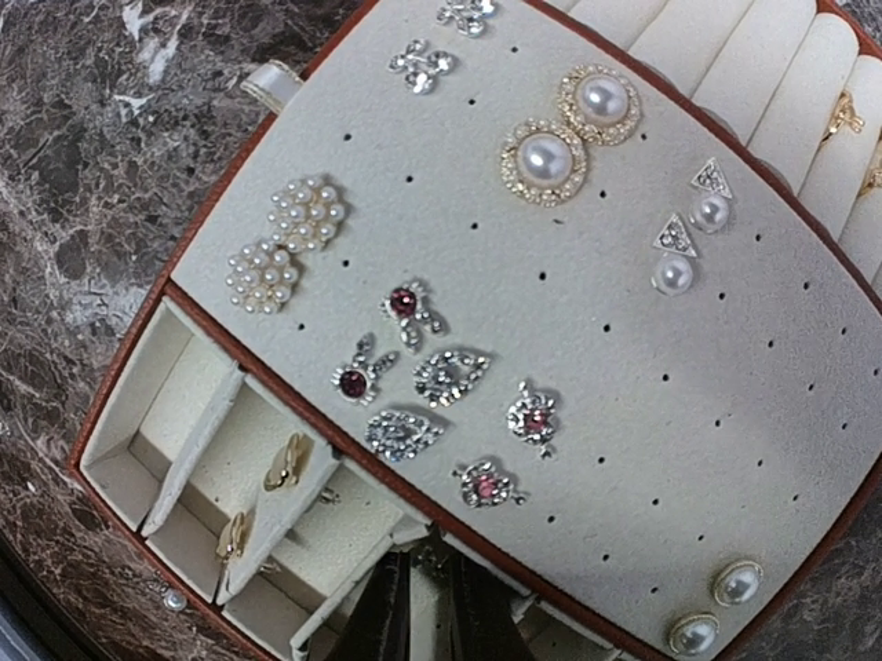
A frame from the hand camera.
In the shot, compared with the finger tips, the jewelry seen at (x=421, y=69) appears higher.
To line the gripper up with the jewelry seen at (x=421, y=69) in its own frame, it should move 0.002 metres left and 0.097 metres up.
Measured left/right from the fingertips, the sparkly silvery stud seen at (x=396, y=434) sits 0.006 metres left.
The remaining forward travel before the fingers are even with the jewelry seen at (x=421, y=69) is 0.029 metres.
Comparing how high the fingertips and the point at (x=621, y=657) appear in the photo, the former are higher.
